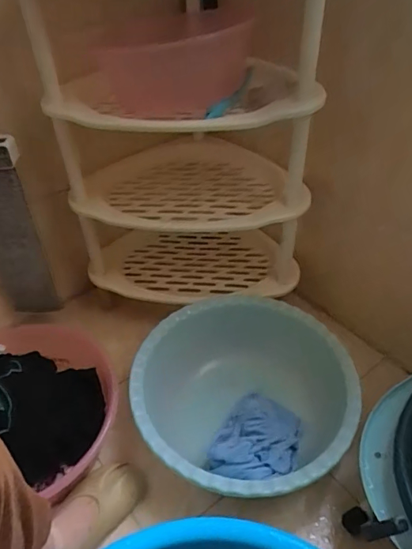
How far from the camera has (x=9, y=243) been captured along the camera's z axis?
2.801 feet

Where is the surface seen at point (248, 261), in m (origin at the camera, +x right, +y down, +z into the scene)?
(0.101, -0.032, 1.056)

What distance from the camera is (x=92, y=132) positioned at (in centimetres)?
93.0

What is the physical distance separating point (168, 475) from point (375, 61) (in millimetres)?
731

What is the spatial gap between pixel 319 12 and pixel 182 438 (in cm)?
70.9

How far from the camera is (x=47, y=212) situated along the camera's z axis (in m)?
0.99

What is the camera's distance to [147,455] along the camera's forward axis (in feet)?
2.53

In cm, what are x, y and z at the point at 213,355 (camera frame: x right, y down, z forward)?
(1.5, 16.2, 89.3)

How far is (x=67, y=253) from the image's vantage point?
3.594 ft

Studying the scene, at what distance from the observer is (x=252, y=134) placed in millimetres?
964

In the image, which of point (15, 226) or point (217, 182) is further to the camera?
point (217, 182)

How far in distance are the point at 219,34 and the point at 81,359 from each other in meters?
0.63

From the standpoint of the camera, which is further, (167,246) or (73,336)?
(167,246)

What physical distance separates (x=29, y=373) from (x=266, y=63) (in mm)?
716

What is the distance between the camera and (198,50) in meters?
0.68

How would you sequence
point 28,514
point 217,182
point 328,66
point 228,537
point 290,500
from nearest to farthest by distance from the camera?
point 28,514
point 228,537
point 328,66
point 290,500
point 217,182

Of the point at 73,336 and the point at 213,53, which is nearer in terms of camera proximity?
the point at 213,53

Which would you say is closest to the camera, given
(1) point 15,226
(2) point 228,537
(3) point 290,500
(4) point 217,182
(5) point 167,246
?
(2) point 228,537

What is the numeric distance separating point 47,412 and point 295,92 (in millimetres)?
657

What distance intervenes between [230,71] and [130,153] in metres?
0.31

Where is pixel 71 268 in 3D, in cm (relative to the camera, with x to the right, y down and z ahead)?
(-34.7, -1.7, 113.6)

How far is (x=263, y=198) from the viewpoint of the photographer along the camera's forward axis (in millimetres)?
891

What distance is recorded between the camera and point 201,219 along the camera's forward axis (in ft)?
2.81
